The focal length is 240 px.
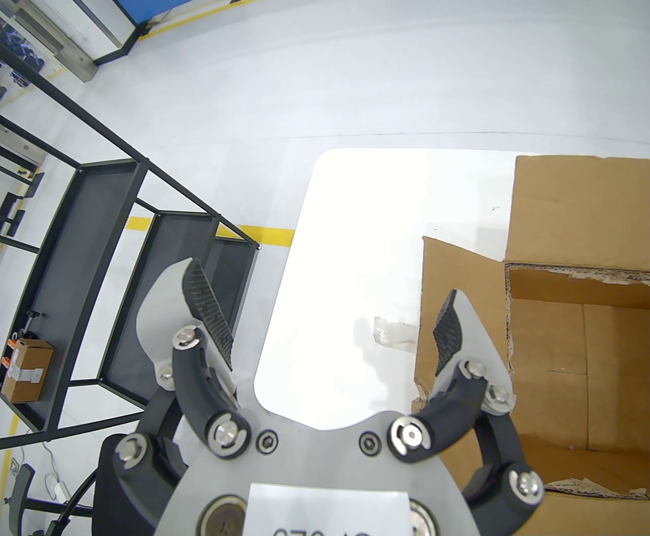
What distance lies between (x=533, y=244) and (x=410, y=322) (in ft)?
0.724

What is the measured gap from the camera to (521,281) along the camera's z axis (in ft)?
1.020

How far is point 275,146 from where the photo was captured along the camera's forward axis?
1446mm

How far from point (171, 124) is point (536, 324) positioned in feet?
7.815

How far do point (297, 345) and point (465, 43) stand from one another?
6.282ft

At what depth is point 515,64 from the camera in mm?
1174

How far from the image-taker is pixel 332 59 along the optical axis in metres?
1.538

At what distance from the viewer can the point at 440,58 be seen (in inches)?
51.70

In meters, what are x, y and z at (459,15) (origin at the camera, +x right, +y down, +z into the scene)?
(0.906, -1.608, 1.369)

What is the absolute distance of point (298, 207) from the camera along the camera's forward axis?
128.3 centimetres

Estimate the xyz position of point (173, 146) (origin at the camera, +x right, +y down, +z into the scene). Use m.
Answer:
(-1.026, -0.916, 1.717)

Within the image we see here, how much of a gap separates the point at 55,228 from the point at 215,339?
1054 millimetres

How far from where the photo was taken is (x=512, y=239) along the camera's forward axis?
0.875 ft

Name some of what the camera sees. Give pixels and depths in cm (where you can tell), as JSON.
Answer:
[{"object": "clear tape scrap", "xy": [393, 333]}, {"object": "black rack", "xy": [76, 285], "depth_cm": 63.2}, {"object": "small carton", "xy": [25, 363]}]

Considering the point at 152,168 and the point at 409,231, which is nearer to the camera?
the point at 409,231

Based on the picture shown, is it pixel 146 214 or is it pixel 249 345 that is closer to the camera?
pixel 249 345

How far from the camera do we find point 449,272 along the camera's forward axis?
0.780 ft

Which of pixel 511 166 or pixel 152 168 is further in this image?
pixel 152 168
